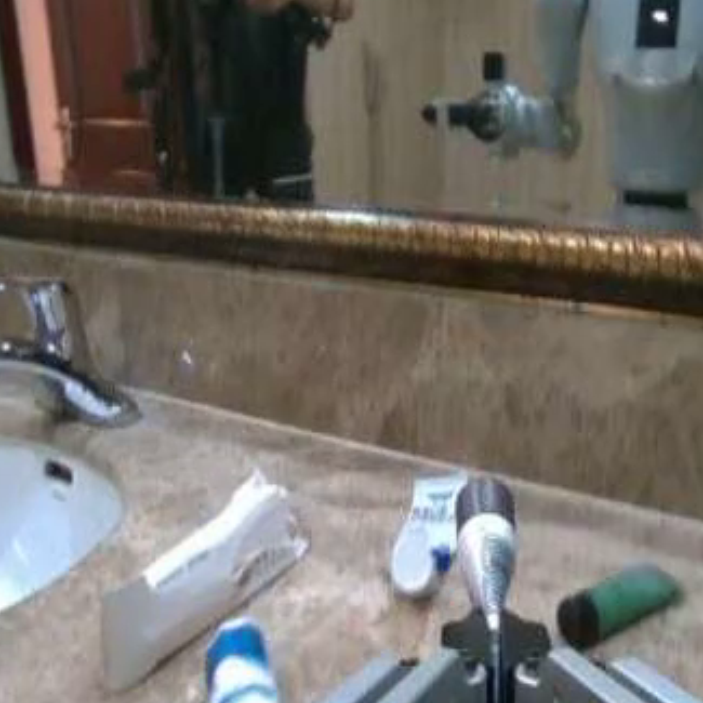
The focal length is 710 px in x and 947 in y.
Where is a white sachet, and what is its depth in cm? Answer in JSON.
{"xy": [204, 572], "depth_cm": 46.5}
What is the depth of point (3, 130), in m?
1.652
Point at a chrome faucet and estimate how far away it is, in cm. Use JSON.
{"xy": [42, 342], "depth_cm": 74.1}
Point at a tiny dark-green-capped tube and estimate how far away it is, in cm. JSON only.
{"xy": [617, 604], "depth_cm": 46.9}
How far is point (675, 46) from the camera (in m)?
1.240
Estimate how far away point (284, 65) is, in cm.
178.5
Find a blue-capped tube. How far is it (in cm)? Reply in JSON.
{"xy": [239, 701], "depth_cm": 35.9}
